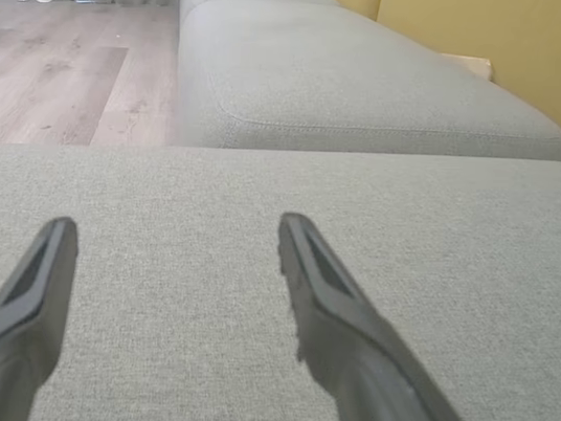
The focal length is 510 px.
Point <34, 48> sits 217.3 cm from the camera.
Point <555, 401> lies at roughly 28.4 cm from the camera.
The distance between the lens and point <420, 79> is 89.7 cm.
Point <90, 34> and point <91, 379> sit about 265.5 cm from each other.
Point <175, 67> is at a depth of 214.6 cm.
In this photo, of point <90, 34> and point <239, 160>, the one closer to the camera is point <239, 160>.
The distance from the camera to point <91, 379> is 24.0 cm.
